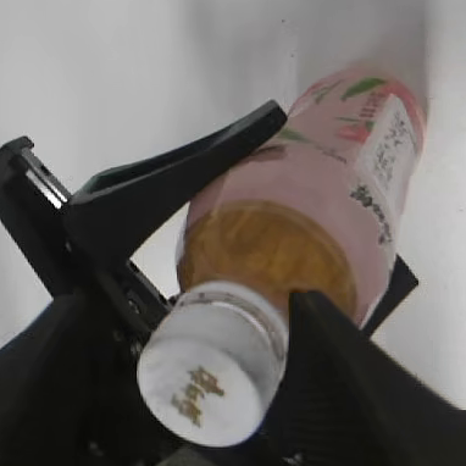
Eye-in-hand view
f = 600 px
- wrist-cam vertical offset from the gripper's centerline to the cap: Down: 1.3 cm.
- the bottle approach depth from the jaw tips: 4.6 cm.
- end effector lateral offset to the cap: Right: 0.5 cm.
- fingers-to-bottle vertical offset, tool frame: Up: 0.4 cm.
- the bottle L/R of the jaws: Right.
